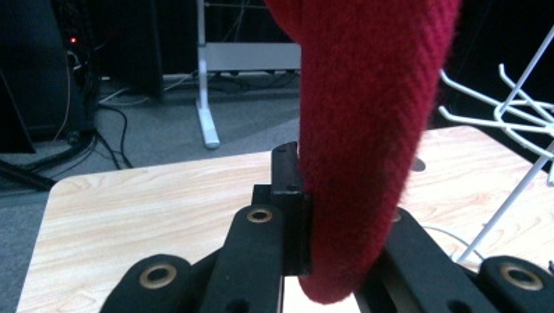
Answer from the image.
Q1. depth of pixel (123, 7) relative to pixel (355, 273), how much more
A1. 51.7 inches.

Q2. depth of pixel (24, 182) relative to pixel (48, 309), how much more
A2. 32.6 inches.

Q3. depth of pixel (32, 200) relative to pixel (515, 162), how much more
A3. 22.4 inches.

